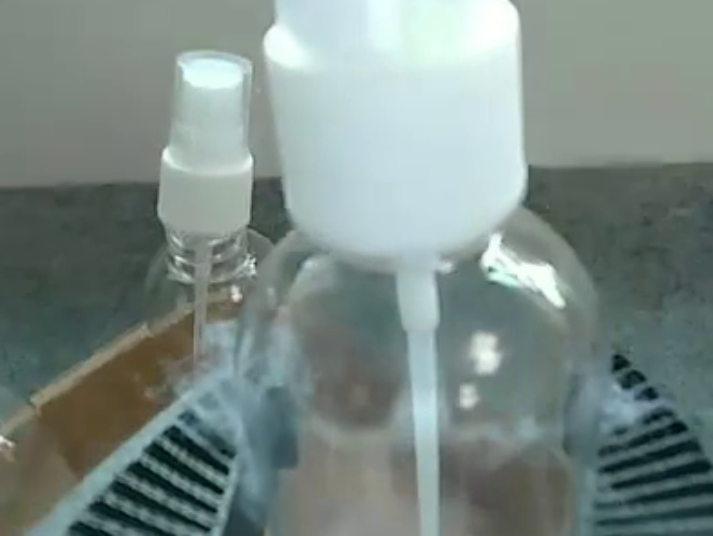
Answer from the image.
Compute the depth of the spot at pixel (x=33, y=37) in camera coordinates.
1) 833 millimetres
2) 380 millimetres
2) 380 millimetres
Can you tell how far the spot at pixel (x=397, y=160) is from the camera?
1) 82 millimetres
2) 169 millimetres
1) 82 millimetres
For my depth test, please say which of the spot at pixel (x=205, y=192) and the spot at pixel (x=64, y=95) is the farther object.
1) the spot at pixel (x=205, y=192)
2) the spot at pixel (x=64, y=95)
2) the spot at pixel (x=64, y=95)
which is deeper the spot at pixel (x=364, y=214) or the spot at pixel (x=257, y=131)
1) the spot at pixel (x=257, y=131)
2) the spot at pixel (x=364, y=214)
1) the spot at pixel (x=257, y=131)
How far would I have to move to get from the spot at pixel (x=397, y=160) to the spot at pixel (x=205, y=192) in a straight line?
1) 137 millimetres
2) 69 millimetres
1) 137 millimetres
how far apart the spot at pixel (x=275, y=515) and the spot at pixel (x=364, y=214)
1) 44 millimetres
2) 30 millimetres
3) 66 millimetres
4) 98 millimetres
1) 44 millimetres
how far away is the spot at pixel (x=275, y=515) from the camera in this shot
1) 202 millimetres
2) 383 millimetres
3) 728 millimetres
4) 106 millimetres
4) 106 millimetres
